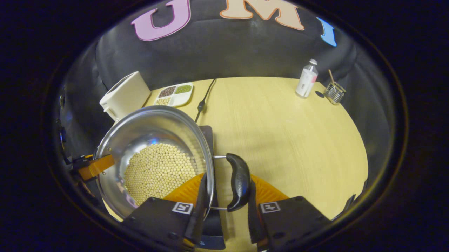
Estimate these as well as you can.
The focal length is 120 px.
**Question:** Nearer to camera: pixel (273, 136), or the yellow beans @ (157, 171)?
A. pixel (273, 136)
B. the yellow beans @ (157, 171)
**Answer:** B

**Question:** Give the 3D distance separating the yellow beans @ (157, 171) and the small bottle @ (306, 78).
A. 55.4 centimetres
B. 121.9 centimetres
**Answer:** A

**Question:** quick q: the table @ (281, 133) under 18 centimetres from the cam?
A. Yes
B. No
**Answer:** B

